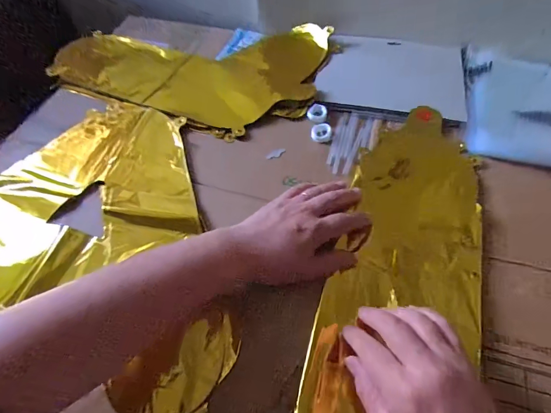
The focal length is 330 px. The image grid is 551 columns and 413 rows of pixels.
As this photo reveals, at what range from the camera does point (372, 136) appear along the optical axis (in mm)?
424

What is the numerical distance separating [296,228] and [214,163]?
0.519 ft

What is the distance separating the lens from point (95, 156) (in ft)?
1.383

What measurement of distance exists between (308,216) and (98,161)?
0.285 m

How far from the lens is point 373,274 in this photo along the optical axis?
0.323 m

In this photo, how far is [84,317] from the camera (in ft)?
0.752

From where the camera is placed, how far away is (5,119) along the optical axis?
0.508m

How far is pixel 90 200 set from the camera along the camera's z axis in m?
0.395

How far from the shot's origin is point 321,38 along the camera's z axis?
515mm

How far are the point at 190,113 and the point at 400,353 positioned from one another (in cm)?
38.4

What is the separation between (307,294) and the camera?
0.300m

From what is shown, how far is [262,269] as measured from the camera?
0.290 meters

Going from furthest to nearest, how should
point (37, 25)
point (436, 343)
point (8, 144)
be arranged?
point (37, 25), point (8, 144), point (436, 343)

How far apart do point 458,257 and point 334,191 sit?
140 mm

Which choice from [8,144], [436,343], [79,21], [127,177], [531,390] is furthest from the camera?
[79,21]

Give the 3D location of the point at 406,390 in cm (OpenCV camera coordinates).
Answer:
(8.6, 12.0, 21.2)

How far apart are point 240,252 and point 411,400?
0.541 ft

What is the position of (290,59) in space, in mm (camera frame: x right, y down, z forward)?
(23, -228, 505)

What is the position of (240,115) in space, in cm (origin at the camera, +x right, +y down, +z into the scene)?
(-4.8, -12.5, 44.8)

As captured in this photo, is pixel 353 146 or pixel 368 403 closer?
pixel 368 403

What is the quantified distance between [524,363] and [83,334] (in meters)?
0.359

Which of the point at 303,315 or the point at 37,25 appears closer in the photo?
the point at 303,315
